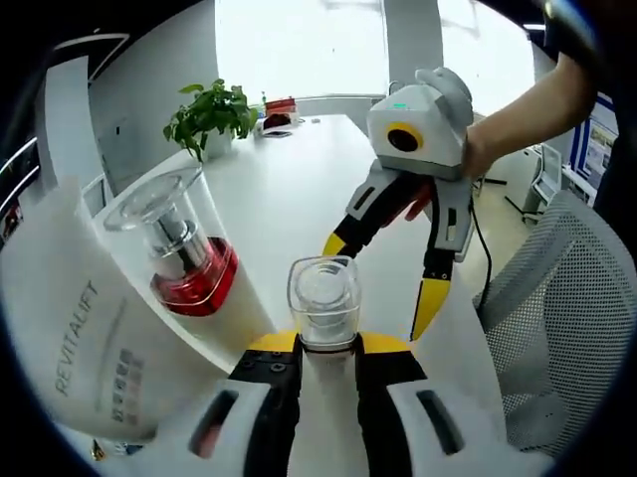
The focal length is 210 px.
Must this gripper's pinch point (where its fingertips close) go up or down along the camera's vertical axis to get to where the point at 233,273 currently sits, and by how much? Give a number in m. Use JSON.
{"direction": "up", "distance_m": 0.035}

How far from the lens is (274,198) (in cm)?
39.6

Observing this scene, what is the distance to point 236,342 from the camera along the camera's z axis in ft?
0.290

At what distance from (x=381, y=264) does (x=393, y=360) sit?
0.180 m

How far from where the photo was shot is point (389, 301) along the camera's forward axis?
8.12 inches

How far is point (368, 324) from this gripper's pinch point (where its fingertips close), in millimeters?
85

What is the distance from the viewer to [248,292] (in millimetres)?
100

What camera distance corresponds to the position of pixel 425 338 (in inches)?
6.62

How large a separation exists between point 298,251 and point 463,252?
0.199 metres

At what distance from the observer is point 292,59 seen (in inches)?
60.70

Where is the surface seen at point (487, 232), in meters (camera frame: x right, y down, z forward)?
(1.479, -0.055, 1.483)

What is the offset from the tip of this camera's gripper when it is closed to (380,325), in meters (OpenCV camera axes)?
(0.057, 0.033, 0.060)

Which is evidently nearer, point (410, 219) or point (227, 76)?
point (410, 219)

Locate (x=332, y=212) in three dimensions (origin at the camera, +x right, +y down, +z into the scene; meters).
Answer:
(0.016, -0.043, 0.345)

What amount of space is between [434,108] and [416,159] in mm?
46

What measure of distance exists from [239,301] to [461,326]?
0.208 m

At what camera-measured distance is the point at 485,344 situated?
0.481 ft

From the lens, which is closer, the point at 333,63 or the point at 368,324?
the point at 368,324

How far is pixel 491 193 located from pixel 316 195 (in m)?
2.783

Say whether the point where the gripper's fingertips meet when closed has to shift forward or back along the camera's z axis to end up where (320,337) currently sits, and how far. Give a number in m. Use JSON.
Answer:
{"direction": "back", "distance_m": 0.035}

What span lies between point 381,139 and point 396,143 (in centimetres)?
1.3

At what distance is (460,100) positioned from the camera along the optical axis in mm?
94

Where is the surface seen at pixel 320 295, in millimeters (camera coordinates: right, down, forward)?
(-1, 26, 91)

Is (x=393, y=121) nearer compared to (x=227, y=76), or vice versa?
(x=393, y=121)

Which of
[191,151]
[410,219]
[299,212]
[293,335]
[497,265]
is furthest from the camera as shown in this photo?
[497,265]

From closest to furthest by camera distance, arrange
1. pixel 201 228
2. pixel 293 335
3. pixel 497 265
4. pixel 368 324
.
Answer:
pixel 201 228 < pixel 293 335 < pixel 368 324 < pixel 497 265

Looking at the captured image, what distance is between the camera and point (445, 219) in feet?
0.454
